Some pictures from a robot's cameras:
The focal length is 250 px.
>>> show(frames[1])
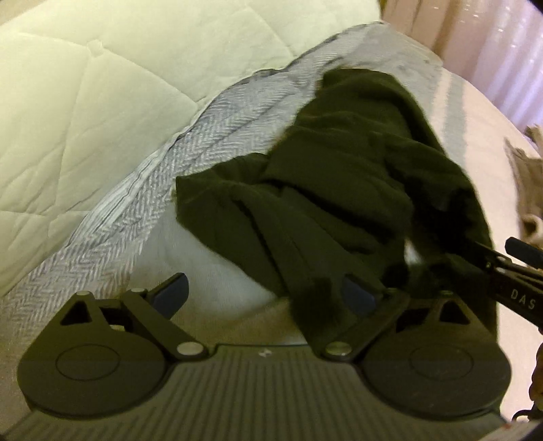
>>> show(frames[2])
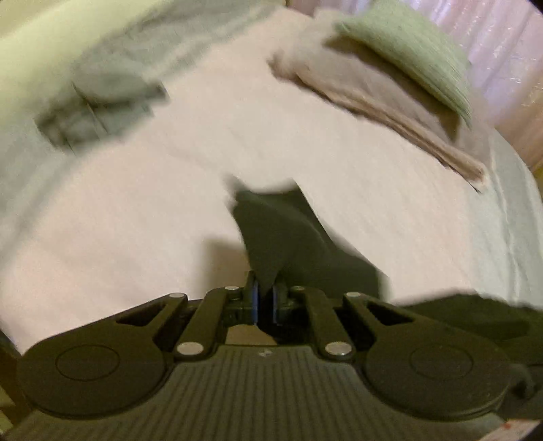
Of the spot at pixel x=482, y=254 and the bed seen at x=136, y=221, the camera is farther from the spot at pixel x=482, y=254.
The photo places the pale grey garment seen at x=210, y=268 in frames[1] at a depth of 8 inches.
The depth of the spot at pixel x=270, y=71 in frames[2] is 24 inches.
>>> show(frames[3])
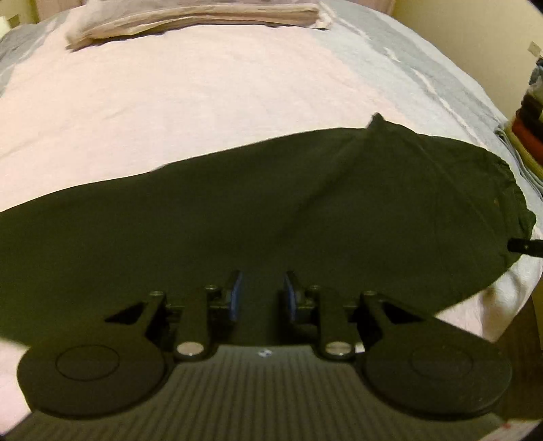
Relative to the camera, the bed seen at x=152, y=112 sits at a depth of 12 inches.
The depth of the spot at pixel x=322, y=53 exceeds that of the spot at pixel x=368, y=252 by 10 inches.
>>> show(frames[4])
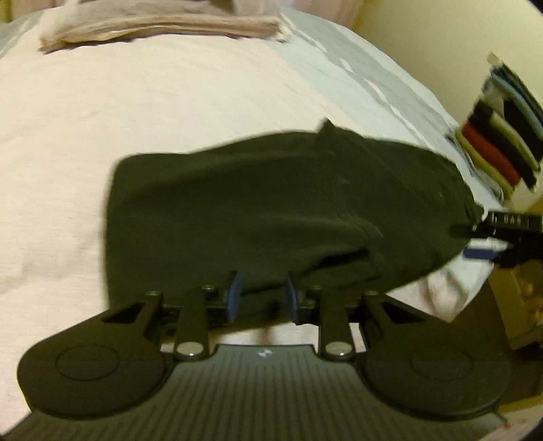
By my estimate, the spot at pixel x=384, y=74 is 30 inches from the camera.
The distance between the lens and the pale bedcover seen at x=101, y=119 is 11 inches.
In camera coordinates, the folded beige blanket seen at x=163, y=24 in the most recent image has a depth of 19 inches.
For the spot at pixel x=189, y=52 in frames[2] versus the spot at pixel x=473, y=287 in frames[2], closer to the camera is the spot at pixel x=473, y=287 in frames[2].
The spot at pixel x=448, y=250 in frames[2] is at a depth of 17 inches.
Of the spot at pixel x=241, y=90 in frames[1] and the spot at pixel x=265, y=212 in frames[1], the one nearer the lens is the spot at pixel x=265, y=212 in frames[1].
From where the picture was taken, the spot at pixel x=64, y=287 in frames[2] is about 11 inches away.
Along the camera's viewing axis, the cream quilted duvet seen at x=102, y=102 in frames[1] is 8 inches out.
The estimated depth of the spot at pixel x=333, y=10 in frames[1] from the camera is 16 inches.
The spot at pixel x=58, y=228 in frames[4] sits 8 inches from the camera.
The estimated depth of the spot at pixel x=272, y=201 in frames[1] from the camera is 8 inches.
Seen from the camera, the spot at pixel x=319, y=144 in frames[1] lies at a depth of 9 inches.
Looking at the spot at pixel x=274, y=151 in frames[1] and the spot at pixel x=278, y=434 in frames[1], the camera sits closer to the spot at pixel x=278, y=434 in frames[1].
